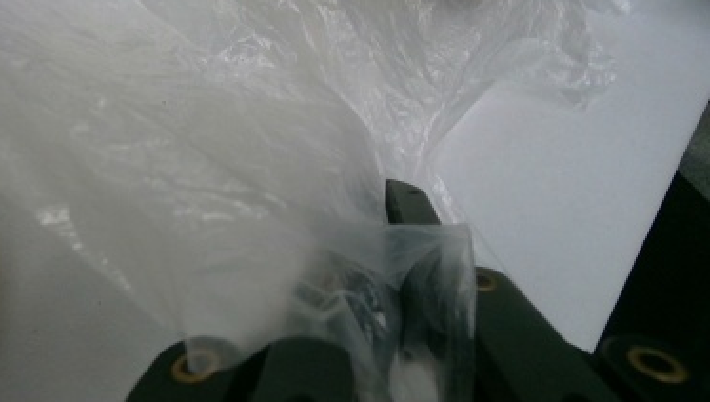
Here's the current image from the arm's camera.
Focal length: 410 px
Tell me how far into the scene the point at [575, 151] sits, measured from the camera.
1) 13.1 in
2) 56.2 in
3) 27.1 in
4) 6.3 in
4)

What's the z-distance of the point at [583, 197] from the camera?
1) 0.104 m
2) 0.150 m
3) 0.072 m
2)

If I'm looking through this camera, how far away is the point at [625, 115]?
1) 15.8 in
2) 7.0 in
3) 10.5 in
2)

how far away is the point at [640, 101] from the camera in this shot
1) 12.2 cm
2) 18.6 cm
2)

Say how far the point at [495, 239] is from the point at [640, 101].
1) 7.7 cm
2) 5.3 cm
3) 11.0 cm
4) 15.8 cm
3)

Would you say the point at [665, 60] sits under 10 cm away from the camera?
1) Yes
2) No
2)

